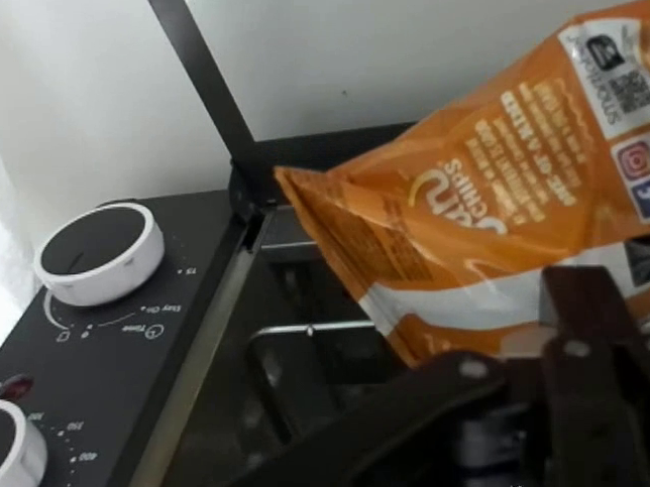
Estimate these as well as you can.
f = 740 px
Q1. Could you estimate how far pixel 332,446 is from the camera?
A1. Approximately 102 millimetres.

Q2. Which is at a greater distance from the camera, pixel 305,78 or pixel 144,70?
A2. Pixel 144,70 is further.

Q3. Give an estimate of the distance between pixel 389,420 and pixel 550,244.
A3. The distance is about 73 millimetres.

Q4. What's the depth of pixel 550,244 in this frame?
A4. That's 161 millimetres.

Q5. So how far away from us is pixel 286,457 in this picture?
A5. About 101 millimetres.

